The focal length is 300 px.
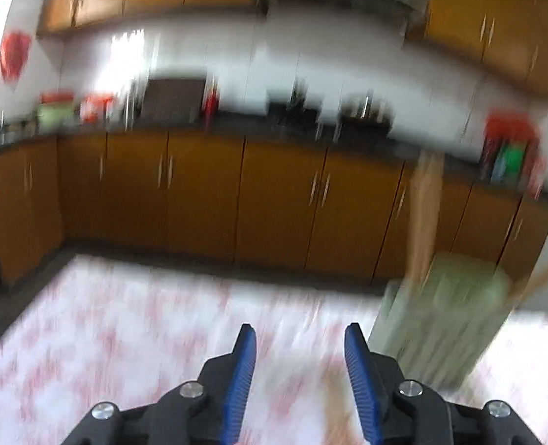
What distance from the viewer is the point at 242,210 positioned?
1491 millimetres

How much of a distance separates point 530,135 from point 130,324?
2.372m

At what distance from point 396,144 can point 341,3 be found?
0.933 metres

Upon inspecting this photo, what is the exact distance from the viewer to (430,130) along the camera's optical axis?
5.848 feet

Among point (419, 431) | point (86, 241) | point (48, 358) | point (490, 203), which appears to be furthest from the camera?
point (86, 241)

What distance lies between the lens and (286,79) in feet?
5.799

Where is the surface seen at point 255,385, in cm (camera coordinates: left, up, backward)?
(2.3, -17.3, -29.0)

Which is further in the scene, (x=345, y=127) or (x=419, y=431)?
(x=345, y=127)

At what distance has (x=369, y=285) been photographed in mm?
1600

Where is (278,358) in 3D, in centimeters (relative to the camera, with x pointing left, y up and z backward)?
(-0.3, -16.0, -33.3)

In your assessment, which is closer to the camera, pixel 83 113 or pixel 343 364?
pixel 343 364

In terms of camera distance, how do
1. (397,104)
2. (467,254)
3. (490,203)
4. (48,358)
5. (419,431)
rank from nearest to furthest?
1. (419,431)
2. (48,358)
3. (490,203)
4. (467,254)
5. (397,104)

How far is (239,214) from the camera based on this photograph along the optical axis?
1.498m

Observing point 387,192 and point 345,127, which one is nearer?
point 387,192

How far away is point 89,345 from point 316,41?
194.4 cm

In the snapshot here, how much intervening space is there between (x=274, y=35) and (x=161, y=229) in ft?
4.479

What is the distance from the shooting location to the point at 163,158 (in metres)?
1.414

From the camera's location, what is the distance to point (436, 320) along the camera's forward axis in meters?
0.225

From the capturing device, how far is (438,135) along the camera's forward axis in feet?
5.870

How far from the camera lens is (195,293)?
1.415 ft

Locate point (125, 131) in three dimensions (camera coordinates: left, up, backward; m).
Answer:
(0.762, 0.480, -1.373)

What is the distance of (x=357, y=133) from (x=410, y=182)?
0.404 m

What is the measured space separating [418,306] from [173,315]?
0.304 m
